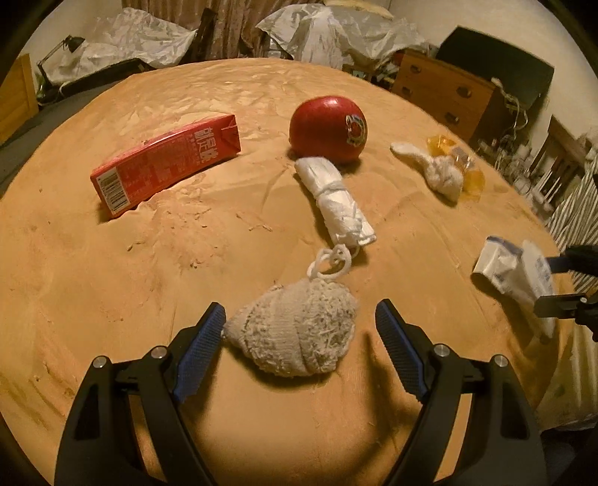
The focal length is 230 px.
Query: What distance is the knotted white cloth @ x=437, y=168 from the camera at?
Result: Somewhere near 21.1 cm.
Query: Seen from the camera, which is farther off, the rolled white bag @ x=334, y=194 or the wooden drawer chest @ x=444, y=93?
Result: That would be the wooden drawer chest.
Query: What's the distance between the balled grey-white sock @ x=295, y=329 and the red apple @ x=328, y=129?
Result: I get 15.8 cm.
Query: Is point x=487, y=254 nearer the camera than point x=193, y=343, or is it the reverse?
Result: Pretty sure it's point x=193, y=343.
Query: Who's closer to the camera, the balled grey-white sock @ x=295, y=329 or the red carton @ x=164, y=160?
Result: The balled grey-white sock, by the look of it.
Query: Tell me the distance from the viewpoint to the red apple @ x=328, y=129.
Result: The camera is 17.2 cm from the red apple @ x=328, y=129.
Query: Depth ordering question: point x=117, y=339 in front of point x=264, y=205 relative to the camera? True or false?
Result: true
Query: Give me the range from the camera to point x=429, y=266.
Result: Looks like 15.2 cm.
